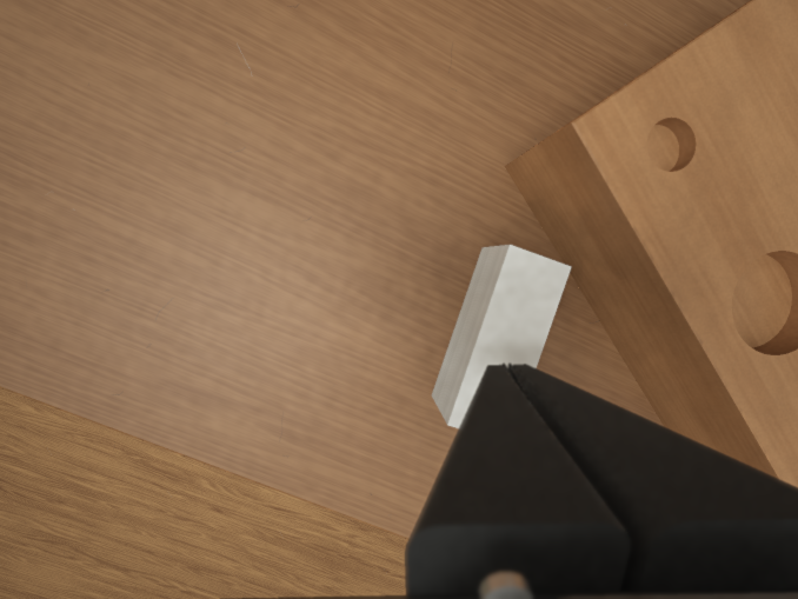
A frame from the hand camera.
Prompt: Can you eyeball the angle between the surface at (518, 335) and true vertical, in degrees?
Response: 90 deg

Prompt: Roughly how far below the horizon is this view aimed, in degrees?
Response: 81 deg

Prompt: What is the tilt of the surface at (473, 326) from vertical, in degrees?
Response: 0 deg

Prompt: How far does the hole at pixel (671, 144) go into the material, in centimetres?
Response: 0.5 centimeters

